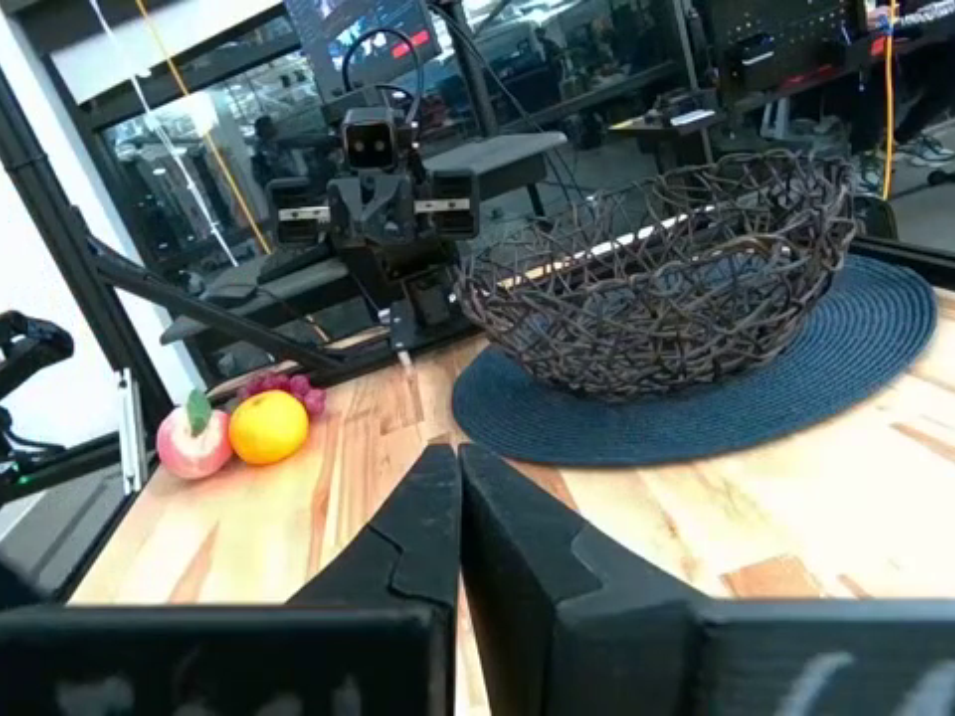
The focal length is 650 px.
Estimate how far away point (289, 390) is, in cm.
69.1
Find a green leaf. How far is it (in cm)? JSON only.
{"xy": [197, 404], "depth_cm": 64.6}
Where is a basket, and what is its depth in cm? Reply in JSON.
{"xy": [649, 295], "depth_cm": 39.6}
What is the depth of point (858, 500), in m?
0.32
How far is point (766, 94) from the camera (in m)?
2.12
